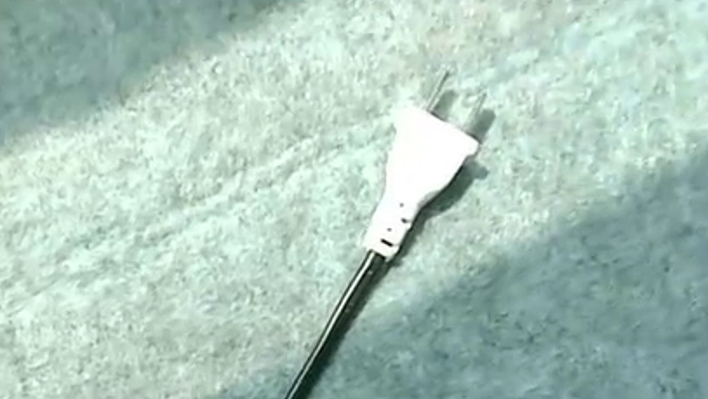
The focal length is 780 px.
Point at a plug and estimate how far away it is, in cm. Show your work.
Location: (430, 152)
Opposite edges: (392, 145), (444, 188)
Size in pixels = √((444 − 392)² + (188 − 145)²) = 67 px
True size ≈ 2.0 cm
Distance = focal length × true size ÷ size in pixels = 780 × 2.0 ÷ 67 = 23.3 cm
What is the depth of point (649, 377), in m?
0.224
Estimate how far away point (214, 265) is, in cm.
21.8
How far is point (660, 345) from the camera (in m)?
0.226
